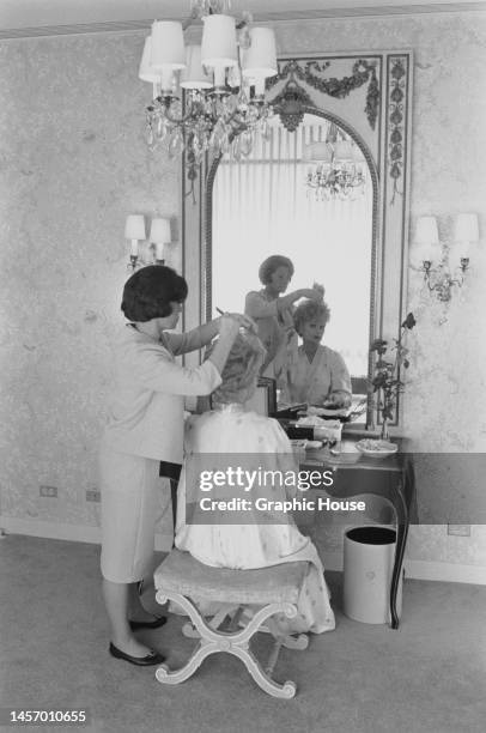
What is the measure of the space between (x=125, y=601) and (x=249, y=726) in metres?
0.68

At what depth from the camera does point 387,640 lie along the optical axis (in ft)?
11.4

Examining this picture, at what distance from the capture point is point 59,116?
4414mm

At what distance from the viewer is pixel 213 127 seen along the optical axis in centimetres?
302

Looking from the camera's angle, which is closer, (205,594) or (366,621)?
(205,594)

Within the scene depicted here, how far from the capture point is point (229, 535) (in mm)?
2992

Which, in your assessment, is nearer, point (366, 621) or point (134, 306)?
point (134, 306)

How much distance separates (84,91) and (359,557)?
2802 millimetres

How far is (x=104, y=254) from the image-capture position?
14.6 ft

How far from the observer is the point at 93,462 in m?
4.64

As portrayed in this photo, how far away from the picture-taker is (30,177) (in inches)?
178

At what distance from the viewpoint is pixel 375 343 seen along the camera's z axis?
3949 millimetres

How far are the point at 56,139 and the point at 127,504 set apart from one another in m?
2.30

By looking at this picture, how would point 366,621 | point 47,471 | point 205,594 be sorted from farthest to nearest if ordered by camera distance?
1. point 47,471
2. point 366,621
3. point 205,594

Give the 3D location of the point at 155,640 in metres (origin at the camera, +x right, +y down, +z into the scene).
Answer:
(-0.37, 1.16, 3.45)

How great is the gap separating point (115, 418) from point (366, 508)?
181cm

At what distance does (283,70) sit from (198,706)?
2930 millimetres

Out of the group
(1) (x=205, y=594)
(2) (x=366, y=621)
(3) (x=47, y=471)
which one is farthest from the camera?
(3) (x=47, y=471)

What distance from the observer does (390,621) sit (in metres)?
3.62

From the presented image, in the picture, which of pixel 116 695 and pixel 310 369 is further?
pixel 310 369

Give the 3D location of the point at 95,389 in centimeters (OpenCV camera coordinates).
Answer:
(-84, 13, 458)

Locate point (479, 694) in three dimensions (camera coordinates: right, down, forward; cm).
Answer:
(88, 122, 302)

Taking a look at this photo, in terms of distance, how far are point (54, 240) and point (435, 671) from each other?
2.95 meters
